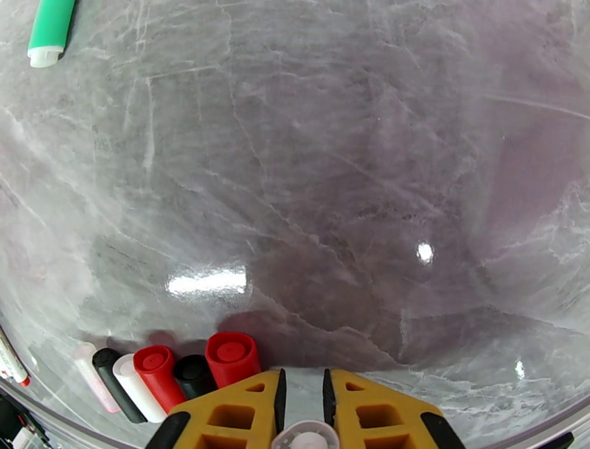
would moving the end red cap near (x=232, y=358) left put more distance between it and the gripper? Yes
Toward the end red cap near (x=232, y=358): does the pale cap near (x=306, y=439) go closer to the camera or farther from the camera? farther
